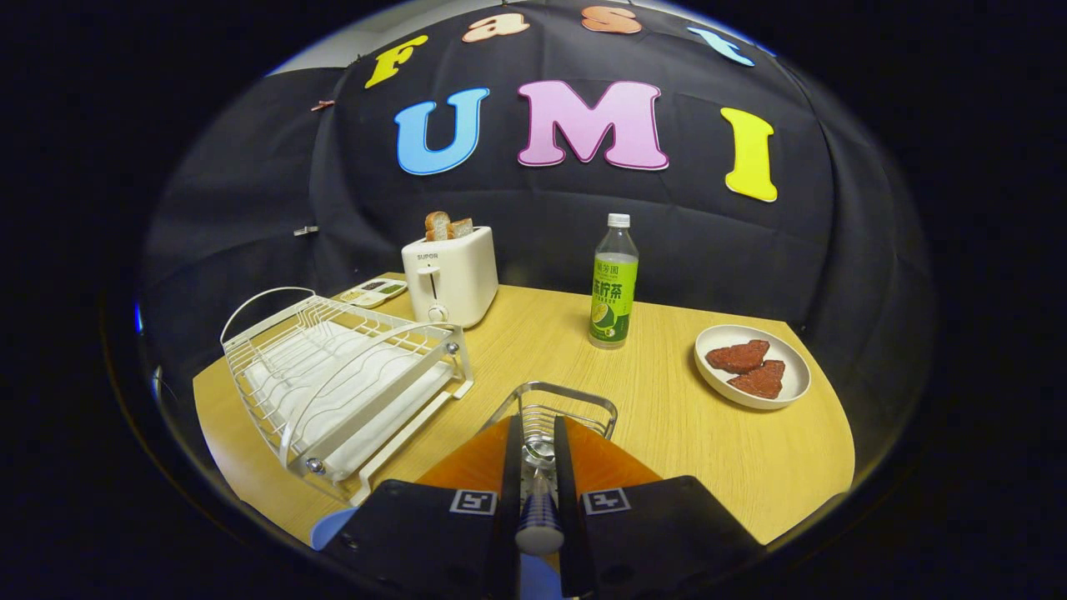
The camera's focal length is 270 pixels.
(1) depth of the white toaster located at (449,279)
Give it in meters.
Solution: The z-distance from the camera to the white toaster located at (449,279) is 0.393 meters.
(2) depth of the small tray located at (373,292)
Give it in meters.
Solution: The z-distance from the camera to the small tray located at (373,292) is 0.576 meters.
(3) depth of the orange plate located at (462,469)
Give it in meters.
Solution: The z-distance from the camera to the orange plate located at (462,469) is 0.085 meters.
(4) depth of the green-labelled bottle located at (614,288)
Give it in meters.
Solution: The z-distance from the camera to the green-labelled bottle located at (614,288) is 0.344 meters.
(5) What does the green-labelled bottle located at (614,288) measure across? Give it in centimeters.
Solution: The green-labelled bottle located at (614,288) is roughly 5.7 centimeters across.
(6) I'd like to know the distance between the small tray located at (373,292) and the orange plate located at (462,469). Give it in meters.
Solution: Measured point to point, the small tray located at (373,292) and the orange plate located at (462,469) are 0.630 meters apart.
